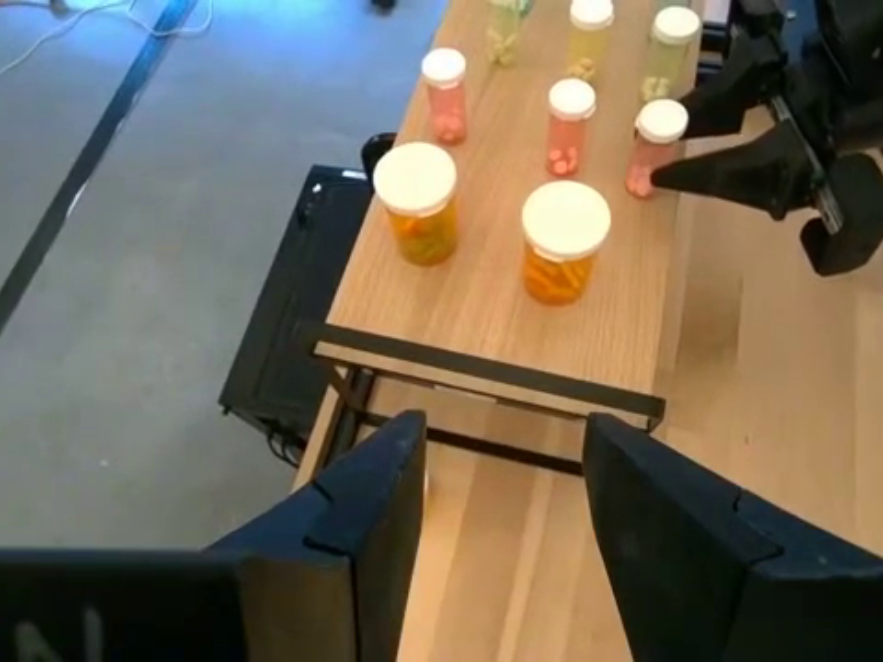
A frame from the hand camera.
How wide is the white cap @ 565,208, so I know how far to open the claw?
46mm
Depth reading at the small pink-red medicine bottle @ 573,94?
363mm
